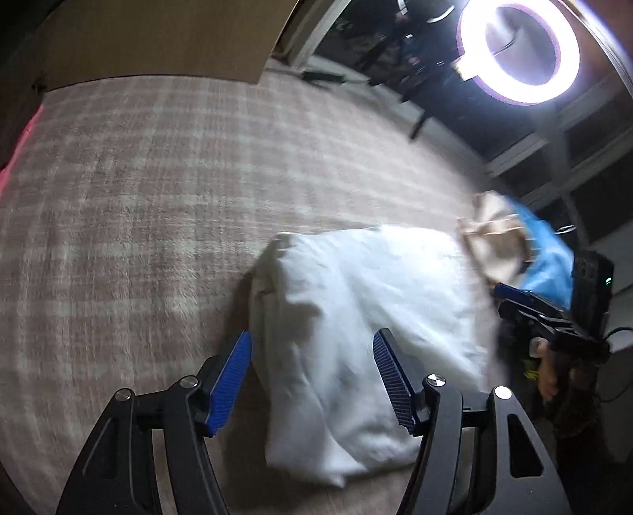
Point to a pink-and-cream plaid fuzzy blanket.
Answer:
[158,198]

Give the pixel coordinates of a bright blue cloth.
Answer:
(550, 262)

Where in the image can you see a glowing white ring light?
(518, 52)

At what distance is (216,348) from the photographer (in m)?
0.168

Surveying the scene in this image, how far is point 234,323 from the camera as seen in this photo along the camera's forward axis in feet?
0.599
